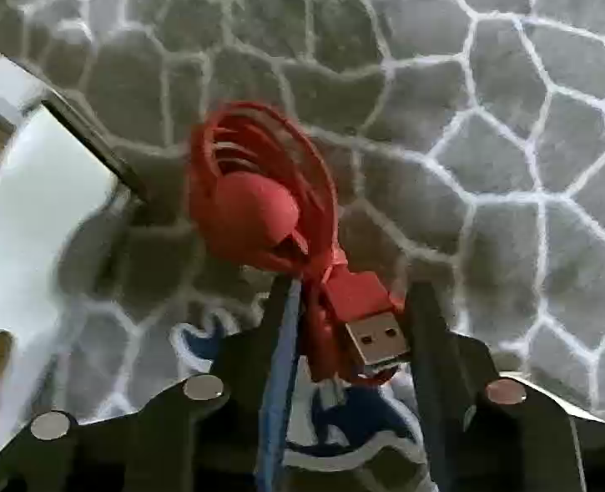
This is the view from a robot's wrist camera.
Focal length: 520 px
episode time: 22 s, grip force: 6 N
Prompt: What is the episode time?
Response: The episode time is 22 s.

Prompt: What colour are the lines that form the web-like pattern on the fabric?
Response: The lines are white.

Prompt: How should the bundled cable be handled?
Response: Grip it gently around the bundle and avoid bending or squeezing the metal connector.

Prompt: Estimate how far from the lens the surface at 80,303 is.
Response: 15.2 cm

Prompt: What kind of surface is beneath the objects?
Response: A patterned fabric

